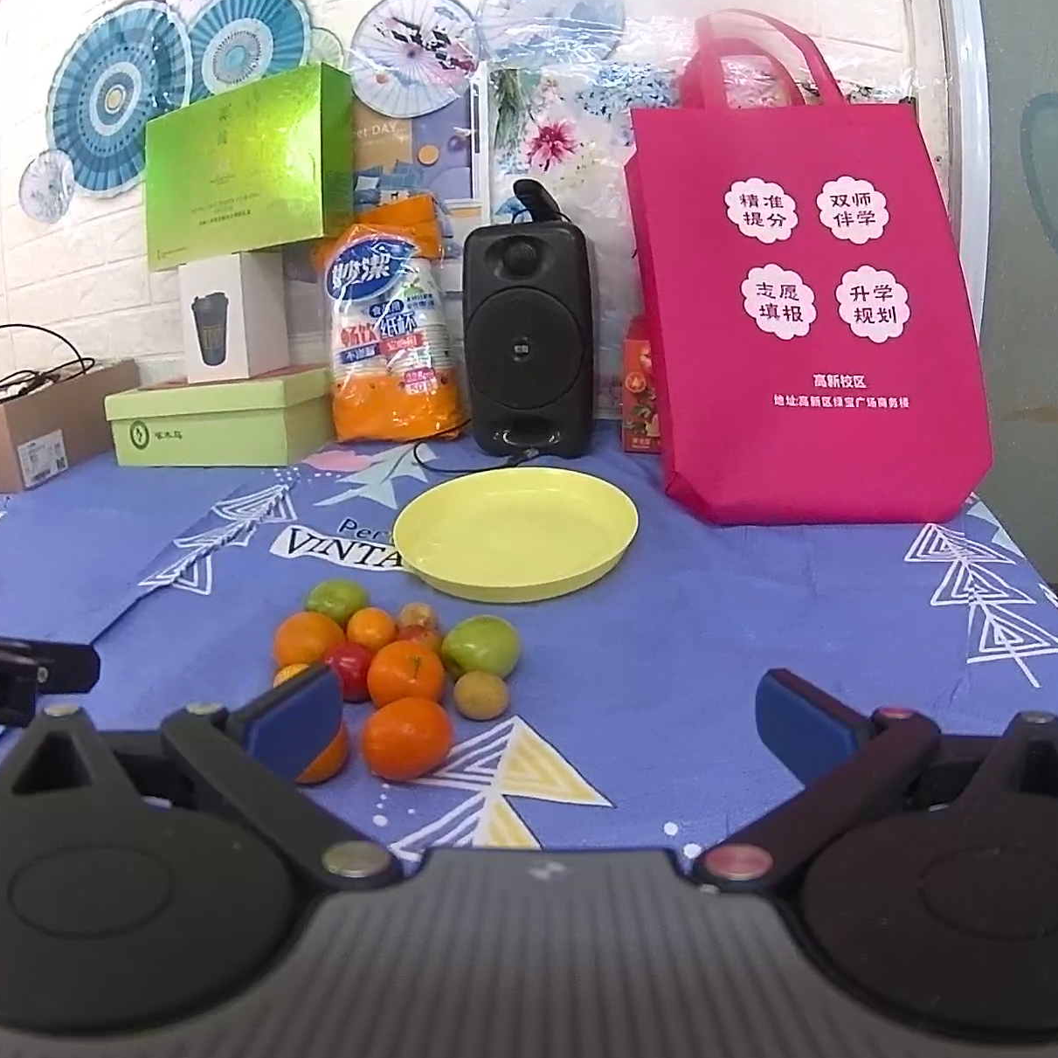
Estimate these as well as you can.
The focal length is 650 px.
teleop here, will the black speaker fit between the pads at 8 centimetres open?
No
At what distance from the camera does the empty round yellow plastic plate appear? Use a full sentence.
Looking through the camera, the empty round yellow plastic plate is about 50.7 centimetres away.
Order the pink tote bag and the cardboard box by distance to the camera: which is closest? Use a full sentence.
Of the two, the pink tote bag and the cardboard box, the one nearest the camera is the pink tote bag.
